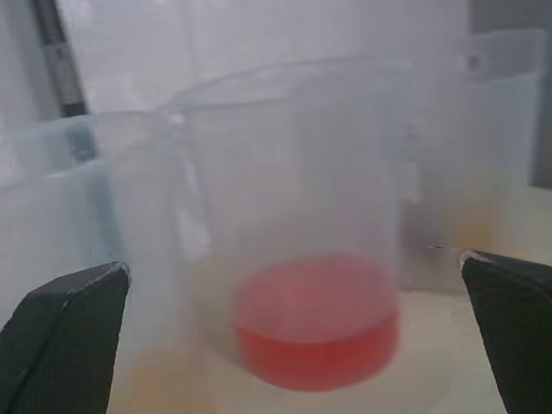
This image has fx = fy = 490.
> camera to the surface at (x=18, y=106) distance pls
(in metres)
Seen from the camera, the surface at (x=18, y=106) lies at a depth of 0.546 metres.
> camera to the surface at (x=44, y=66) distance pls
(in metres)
Seen from the camera, the surface at (x=44, y=66) lies at a depth of 0.552 metres.
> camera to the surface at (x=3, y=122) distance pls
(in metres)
Seen from the camera, the surface at (x=3, y=122) lies at a depth of 0.541 metres.
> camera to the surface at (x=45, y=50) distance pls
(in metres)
Seen from the camera, the surface at (x=45, y=50) lies at a depth of 0.546 metres.
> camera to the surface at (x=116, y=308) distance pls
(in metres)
Seen from the camera, the surface at (x=116, y=308) lies at a depth of 0.089 metres.
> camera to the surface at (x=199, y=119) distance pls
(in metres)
Seen from the camera, the surface at (x=199, y=119) lies at a depth of 0.364 metres.
